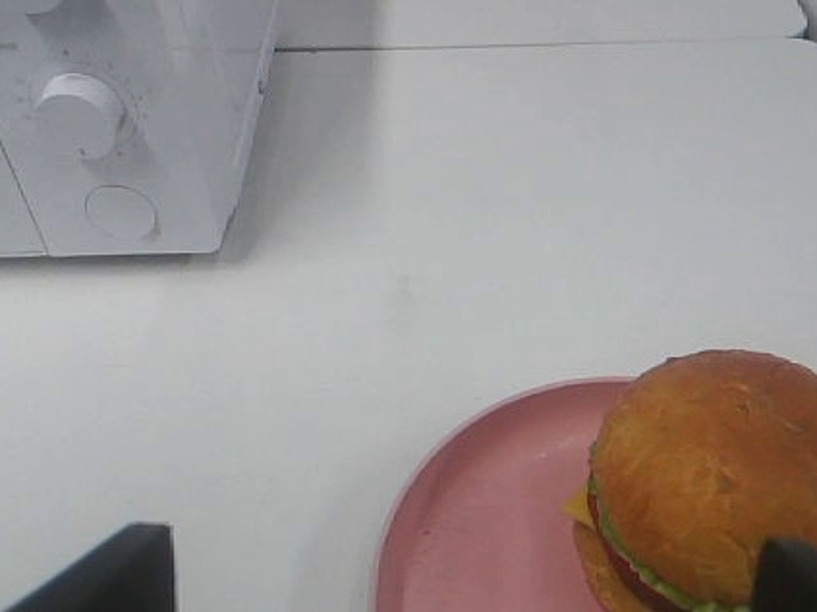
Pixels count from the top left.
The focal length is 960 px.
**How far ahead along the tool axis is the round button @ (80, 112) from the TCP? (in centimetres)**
35.2cm

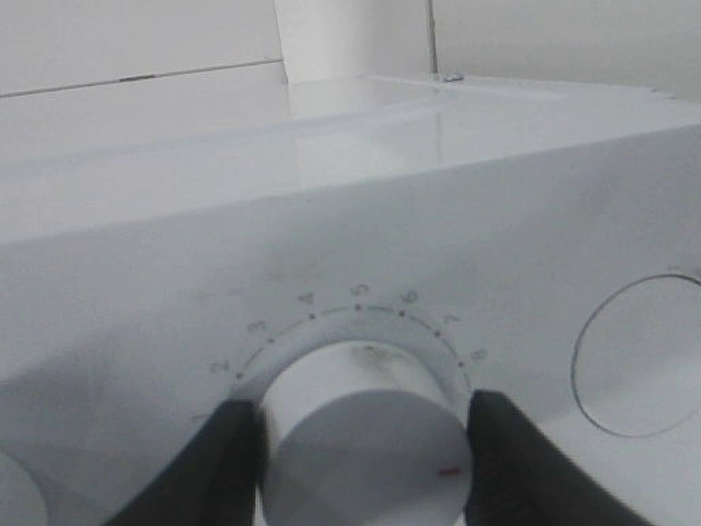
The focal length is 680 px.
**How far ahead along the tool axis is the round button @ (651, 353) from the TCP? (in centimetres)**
1.9cm

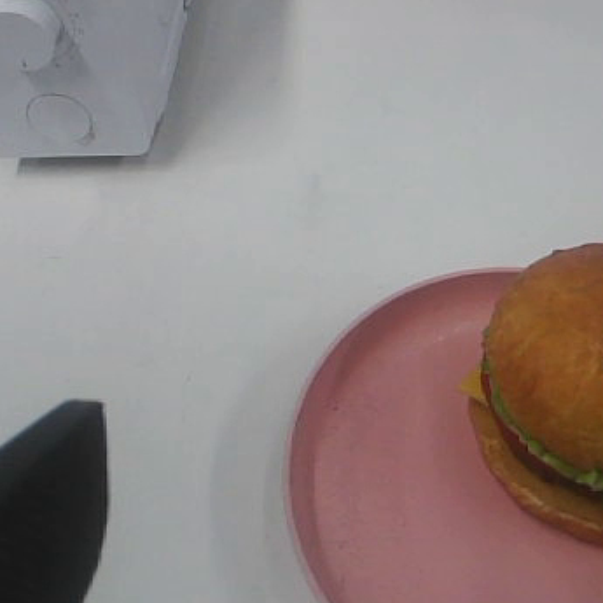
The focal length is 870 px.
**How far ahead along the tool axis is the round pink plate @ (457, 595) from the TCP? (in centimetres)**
17.5cm

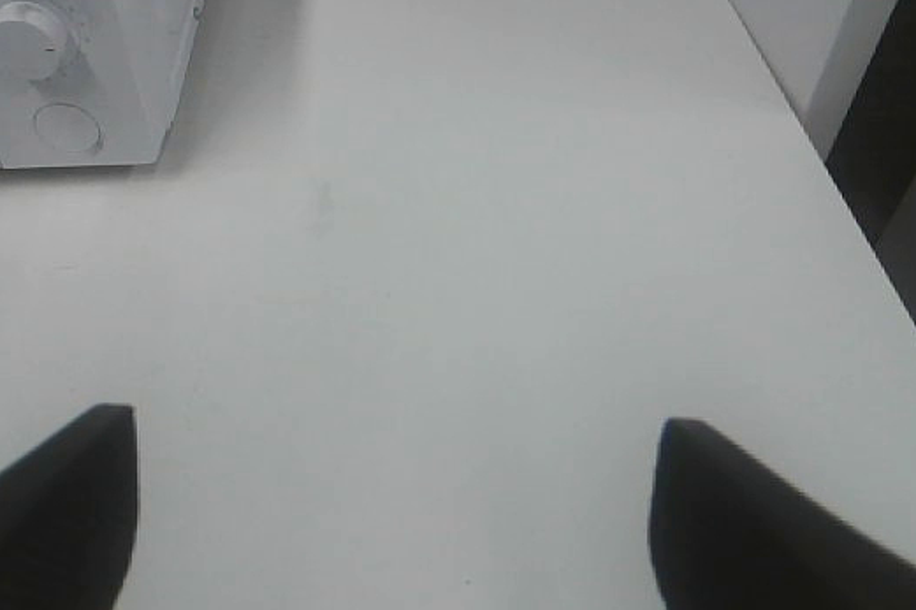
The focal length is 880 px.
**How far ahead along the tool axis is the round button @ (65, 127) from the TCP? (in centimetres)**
39.3cm

